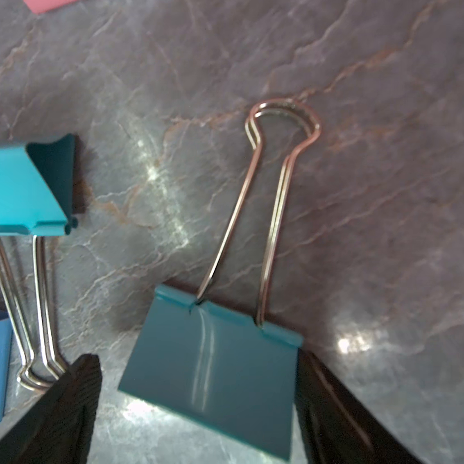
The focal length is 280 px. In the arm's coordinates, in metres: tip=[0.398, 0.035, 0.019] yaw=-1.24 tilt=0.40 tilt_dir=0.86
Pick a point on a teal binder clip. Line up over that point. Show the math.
Teal binder clip: pixel (208, 389)
Where the gripper would land: (193, 372)
Offset right in the picture ≈ 0.007 m
Offset up in the picture ≈ 0.003 m
Picture right, in the arm's axes = (cos(yaw), sin(yaw)) = (cos(-1.24), sin(-1.24)) = (0.325, -0.946)
Picture up, in the arm's axes = (-sin(yaw), cos(yaw)) = (0.946, 0.325)
Move = offset right · picture right + offset up · picture up = 0.007 · (0.325, -0.946) + 0.003 · (0.946, 0.325) = (0.005, -0.006) m
Target = tip + move = (0.398, 0.035) + (0.005, -0.006) = (0.403, 0.029) m
Length of the move = √(0.005² + (-0.006)²) = 0.008 m
Lined up before moving (within 0.02 m)? 0.008 < 0.02, so yes
